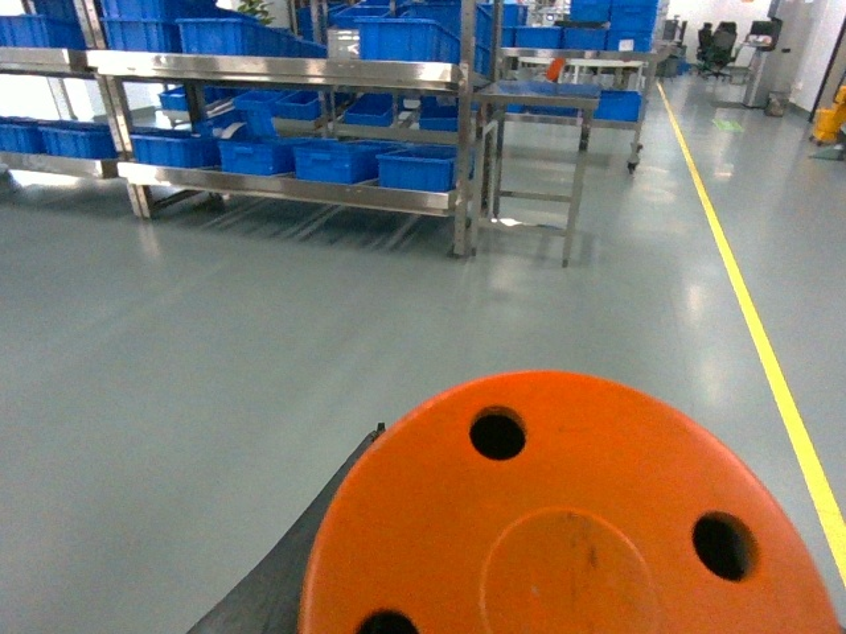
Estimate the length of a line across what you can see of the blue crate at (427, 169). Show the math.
Actual size ≈ 35.8 cm
Endpoints: (380, 169), (455, 169)
Size in pixels = 455 - 380 = 75 px
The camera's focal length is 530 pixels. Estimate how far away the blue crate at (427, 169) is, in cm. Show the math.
Distance from the camera = focal length * actual size / size in pixels = 530 * 35.8 / 75 = 253.0 cm
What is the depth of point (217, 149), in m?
2.962
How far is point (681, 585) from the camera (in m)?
0.068
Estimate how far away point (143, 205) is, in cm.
312.0
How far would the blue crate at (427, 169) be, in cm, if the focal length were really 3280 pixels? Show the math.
Distance from the camera = focal length * actual size / size in pixels = 3280 * 35.8 / 75 = 1565.7 cm
